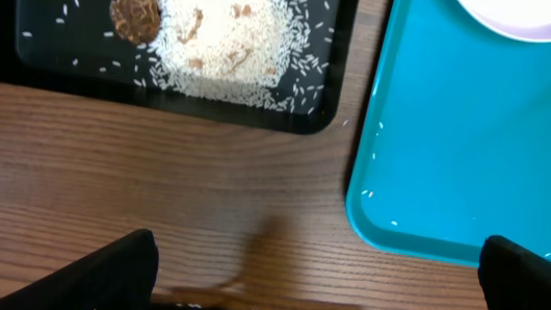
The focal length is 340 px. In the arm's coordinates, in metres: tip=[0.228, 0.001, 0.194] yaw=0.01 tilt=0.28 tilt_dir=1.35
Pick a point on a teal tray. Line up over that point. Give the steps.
Teal tray: at (504, 149)
Going straight down, the gripper lands at: (305, 130)
Error right in the image ≈ 0.184 m
Error up in the image ≈ -0.023 m
Image right, in the arm's axes = (cos(yaw), sin(yaw)) = (cos(0.01), sin(0.01)) = (1.000, 0.010)
Image up, in the arm's axes = (-sin(yaw), cos(yaw)) = (-0.010, 1.000)
Move = error right · image right + error up · image up = 0.184 · (1.000, 0.010) + (-0.023) · (-0.010, 1.000) = (0.184, -0.021) m
New position = tip + move = (0.228, 0.001) + (0.184, -0.021) = (0.412, -0.020) m
Distance to move = √(0.184² + (-0.021)²) = 0.185 m
Lined up to begin with (within 0.02 m)? 0.185 ≥ 0.02, so no
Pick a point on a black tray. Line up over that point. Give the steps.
Black tray: at (29, 60)
Going straight down, the gripper lands at: (305, 130)
Error right in the image ≈ -0.221 m
Error up in the image ≈ 0.053 m
Image right, in the arm's axes = (cos(yaw), sin(yaw)) = (cos(0.01), sin(0.01)) = (1.000, 0.010)
Image up, in the arm's axes = (-sin(yaw), cos(yaw)) = (-0.010, 1.000)
Move = error right · image right + error up · image up = -0.221 · (1.000, 0.010) + 0.053 · (-0.010, 1.000) = (-0.222, 0.051) m
New position = tip + move = (0.228, 0.001) + (-0.222, 0.051) = (0.006, 0.052) m
Distance to move = √((-0.222)² + 0.051²) = 0.228 m
Lined up to begin with (within 0.02 m)? 0.228 ≥ 0.02, so no
